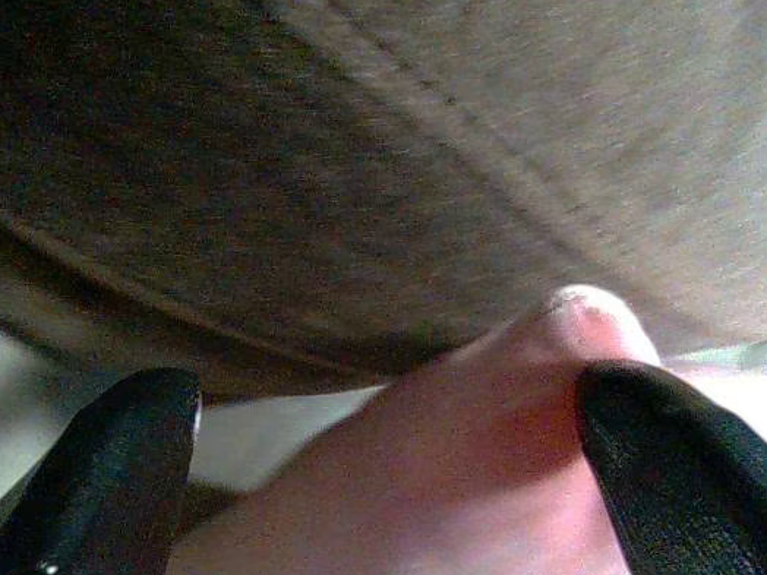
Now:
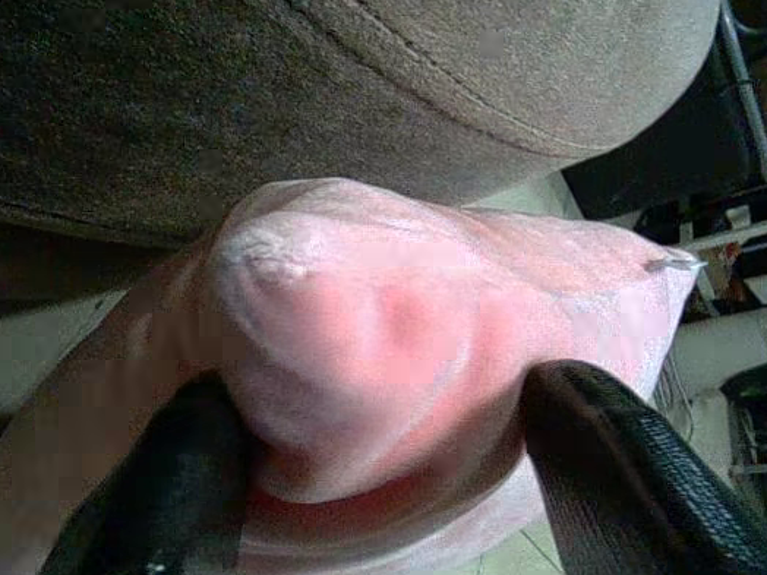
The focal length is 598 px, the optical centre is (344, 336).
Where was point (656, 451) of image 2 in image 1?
on the gripper
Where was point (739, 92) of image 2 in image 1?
out of view
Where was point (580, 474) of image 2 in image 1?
on the gripper
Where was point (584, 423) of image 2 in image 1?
on the gripper
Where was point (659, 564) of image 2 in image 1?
on the gripper
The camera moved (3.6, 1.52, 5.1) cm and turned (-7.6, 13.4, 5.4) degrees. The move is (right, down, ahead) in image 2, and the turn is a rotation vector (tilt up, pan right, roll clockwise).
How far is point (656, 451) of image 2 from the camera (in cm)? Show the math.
Same point in image 1: it moves with the camera, so can't triangulate
Estimated depth ≈ 7.0 cm
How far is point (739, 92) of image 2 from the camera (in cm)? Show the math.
Same point in image 1: out of view, so can't triangulate
Estimated depth ≈ 114.4 cm
